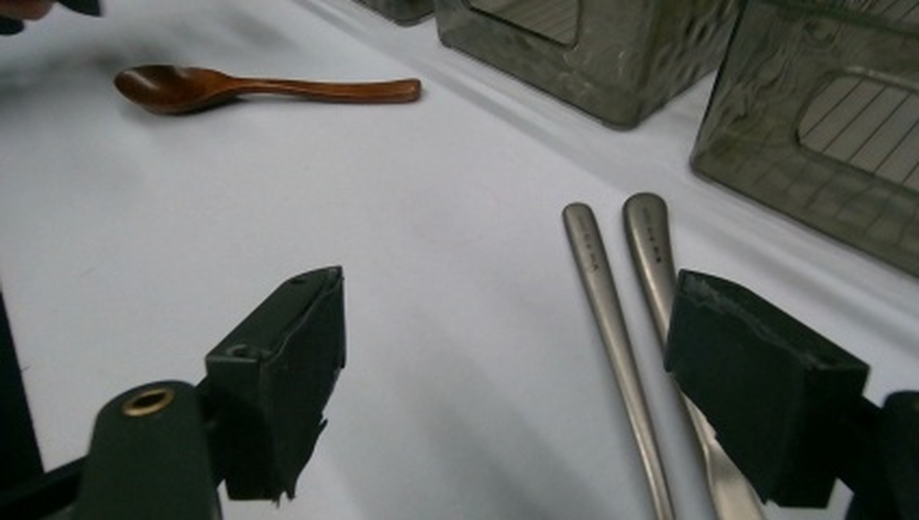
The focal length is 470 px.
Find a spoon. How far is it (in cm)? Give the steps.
Position in the image: (170, 89)
Edges: (120, 89), (419, 89)
Apparent span = 419 - 120 = 299 px
Real span ~ 17.6 cm
Distance = focal length * real span / apparent span = 470 * 17.6 / 299 = 27.7 cm
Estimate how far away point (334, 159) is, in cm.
24.1
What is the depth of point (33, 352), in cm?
18.3
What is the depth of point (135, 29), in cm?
37.1
